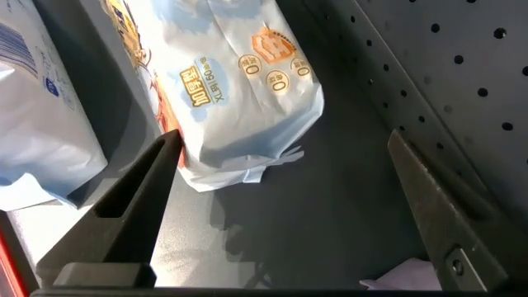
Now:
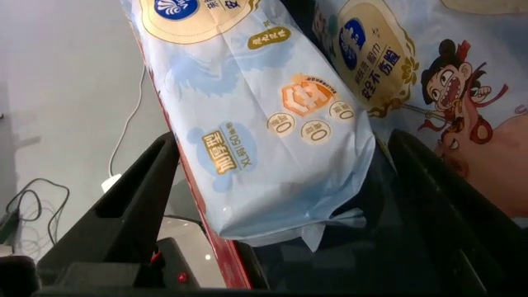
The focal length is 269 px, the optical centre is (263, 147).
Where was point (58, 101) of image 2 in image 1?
out of view
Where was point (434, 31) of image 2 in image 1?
out of view
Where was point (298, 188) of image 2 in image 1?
moved
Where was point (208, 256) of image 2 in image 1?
hidden
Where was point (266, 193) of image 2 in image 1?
moved
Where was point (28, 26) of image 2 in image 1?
out of view
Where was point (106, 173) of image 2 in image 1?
out of view
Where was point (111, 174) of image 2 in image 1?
out of view
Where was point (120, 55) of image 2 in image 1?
out of view
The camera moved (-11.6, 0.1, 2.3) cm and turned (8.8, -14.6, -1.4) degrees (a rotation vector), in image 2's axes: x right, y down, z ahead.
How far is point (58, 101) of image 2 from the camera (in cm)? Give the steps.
In image 1: out of view, so can't triangulate
Estimated depth ≈ 137.1 cm
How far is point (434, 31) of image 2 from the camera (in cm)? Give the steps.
In image 1: out of view, so can't triangulate
Estimated depth ≈ 13.1 cm
